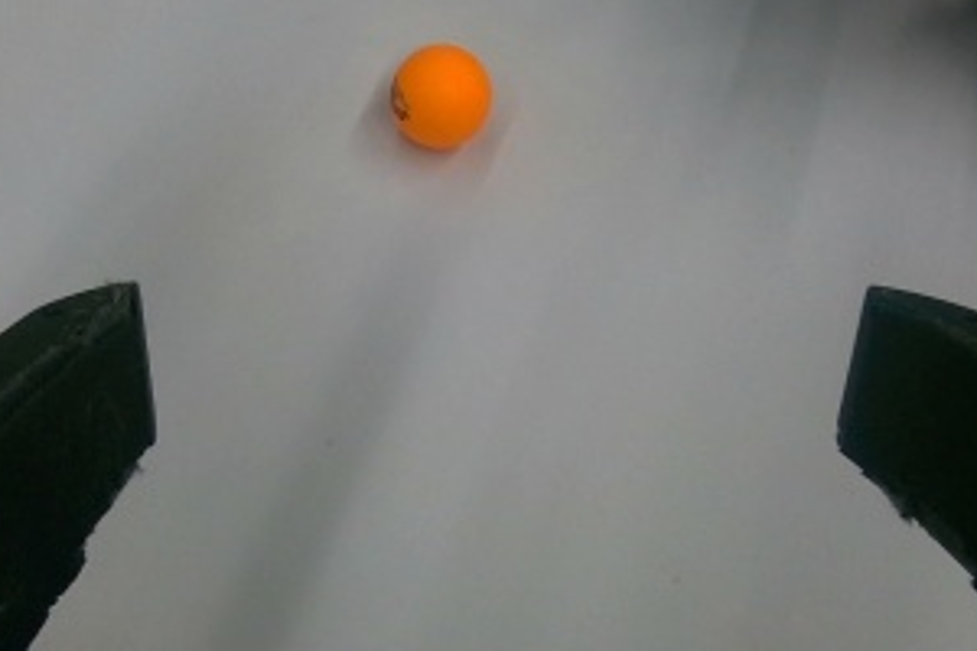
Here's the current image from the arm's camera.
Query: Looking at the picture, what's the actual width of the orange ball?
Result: 1.5 in
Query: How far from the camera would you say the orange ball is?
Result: 10.5 in
